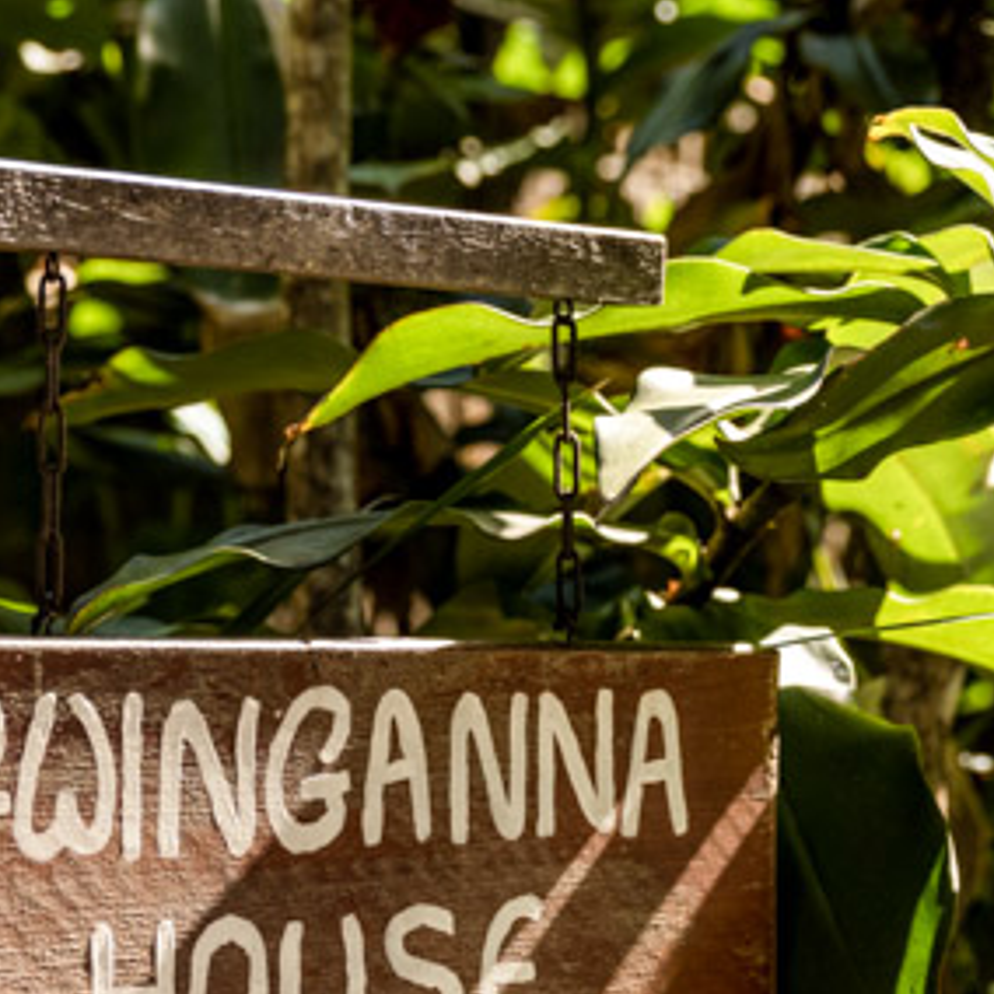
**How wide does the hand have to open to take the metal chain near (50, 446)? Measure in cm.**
1.4 centimeters.

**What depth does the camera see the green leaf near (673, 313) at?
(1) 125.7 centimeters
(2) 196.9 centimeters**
2

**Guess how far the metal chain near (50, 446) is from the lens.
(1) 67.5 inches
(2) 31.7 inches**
1

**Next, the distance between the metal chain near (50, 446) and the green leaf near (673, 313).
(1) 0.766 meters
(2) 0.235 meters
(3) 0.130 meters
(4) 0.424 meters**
4

